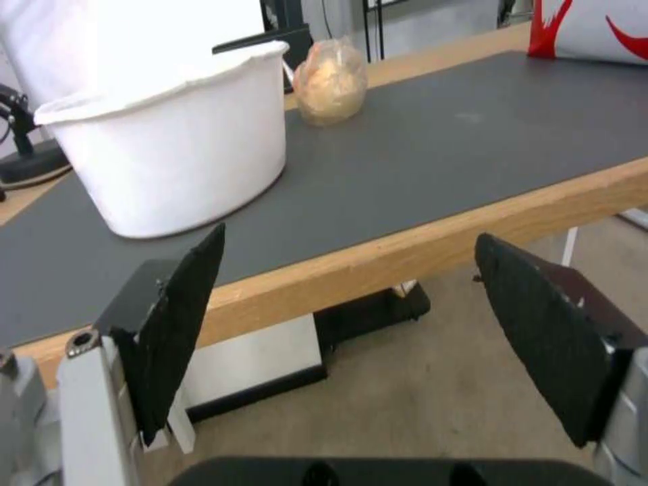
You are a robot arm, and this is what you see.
Prompt: Distance from camera to the spot at pixel (258, 206) minus distance to the spot at pixel (549, 315): what is it?
Response: roughly 22.1 cm

Prompt: Say the depth of the spot at pixel (94, 374).
Response: roughly 7.1 cm

Prompt: Please compare the spot at pixel (304, 376) and the spot at pixel (356, 433) and say which is nearer to the camera.
Response: the spot at pixel (356, 433)

Prompt: Check whether the distance from the camera to the spot at pixel (414, 202) exceeds 40 cm.
Response: no

Prompt: Where along the depth axis is the spot at pixel (122, 385), counting from the camera?
Response: roughly 7.9 cm

